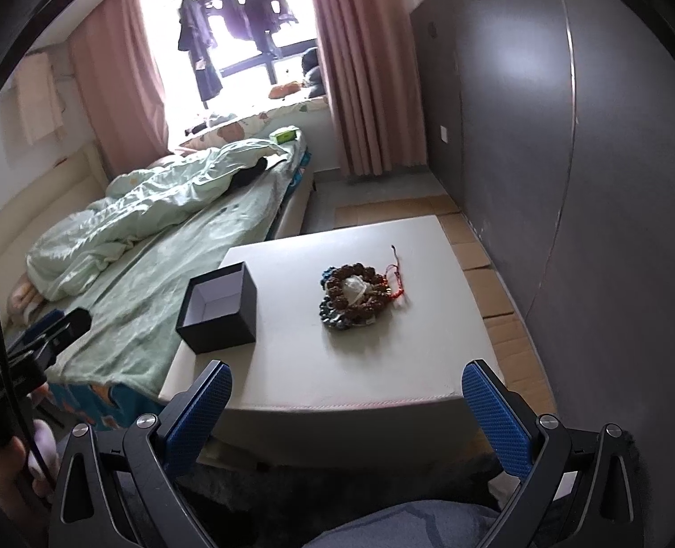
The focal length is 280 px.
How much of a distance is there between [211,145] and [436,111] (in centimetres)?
158.3

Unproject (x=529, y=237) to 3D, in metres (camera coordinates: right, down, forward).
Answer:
(0.574, -0.117, 0.673)

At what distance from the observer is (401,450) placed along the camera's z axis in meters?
0.381

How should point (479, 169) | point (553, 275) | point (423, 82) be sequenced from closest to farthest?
point (553, 275) → point (479, 169) → point (423, 82)

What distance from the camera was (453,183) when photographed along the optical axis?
135.5 centimetres

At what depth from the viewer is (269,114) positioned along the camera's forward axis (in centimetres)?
164.9

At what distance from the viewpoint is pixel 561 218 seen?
493 millimetres

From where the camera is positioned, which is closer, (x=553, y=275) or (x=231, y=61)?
(x=553, y=275)

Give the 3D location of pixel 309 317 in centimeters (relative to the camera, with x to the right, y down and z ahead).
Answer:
(-3.9, 6.0, 37.4)

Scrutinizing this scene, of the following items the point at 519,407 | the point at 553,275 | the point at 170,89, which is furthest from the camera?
the point at 170,89

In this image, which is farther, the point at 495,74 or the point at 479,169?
the point at 479,169

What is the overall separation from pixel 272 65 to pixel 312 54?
34.29 inches

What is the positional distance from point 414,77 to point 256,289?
170.1 cm

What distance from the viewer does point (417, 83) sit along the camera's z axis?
1.395m

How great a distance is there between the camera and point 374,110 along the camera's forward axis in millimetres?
1511

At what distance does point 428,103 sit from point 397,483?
1859 mm

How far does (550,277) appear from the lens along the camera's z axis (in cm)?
57.9

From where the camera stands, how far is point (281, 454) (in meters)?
0.428

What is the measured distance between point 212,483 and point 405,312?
704mm

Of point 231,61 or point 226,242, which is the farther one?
point 231,61

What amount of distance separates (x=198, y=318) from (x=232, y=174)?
0.667 metres

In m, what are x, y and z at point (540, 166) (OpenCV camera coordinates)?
(0.531, -0.292, 0.539)

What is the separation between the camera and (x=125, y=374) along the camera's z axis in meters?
0.341
